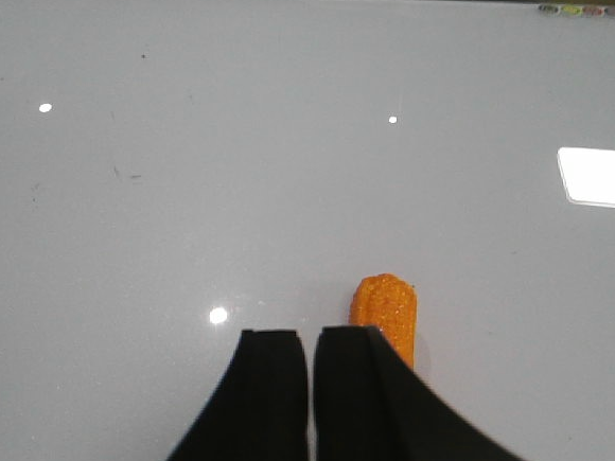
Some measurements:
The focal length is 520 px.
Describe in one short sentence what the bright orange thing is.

It is a long, rounded orange object that looks like a vegetable or a toy one, partly hidden by the gripper.

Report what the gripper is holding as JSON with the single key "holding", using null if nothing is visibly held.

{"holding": null}

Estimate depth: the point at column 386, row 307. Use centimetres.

35.2

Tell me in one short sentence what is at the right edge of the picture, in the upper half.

It is a bright white four-sided patch, though it's unclear whether it is an object or a reflection.

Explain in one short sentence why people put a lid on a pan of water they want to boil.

A lid traps heat and steam, so the water boils sooner.

